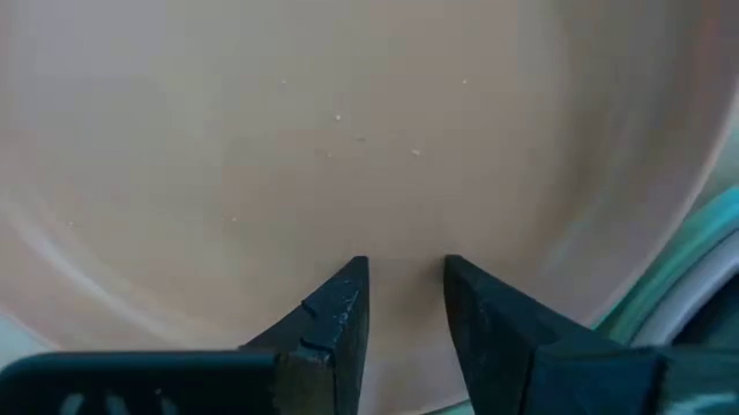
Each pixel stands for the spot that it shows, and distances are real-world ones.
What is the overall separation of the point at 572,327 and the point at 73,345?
0.413 ft

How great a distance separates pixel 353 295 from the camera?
3.04 inches

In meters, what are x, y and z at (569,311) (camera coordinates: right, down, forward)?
(0.052, 0.028, 0.101)

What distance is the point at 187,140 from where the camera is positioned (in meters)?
0.109

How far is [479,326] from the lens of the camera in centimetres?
8.2

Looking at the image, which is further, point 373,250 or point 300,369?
point 373,250

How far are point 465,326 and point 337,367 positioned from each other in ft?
0.142

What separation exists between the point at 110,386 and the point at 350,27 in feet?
0.283

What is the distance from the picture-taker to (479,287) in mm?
83

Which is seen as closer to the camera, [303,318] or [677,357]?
[677,357]

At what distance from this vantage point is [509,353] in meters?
0.069

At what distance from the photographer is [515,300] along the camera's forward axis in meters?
0.076

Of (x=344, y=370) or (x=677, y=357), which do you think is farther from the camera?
(x=344, y=370)

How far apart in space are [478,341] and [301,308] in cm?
4.0

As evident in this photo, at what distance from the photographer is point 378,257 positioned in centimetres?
10.9

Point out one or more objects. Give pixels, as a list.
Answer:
- pink plate (348, 138)

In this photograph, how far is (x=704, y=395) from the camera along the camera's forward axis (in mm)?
36

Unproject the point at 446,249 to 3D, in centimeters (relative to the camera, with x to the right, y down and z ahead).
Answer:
(2.0, 1.2, 11.0)
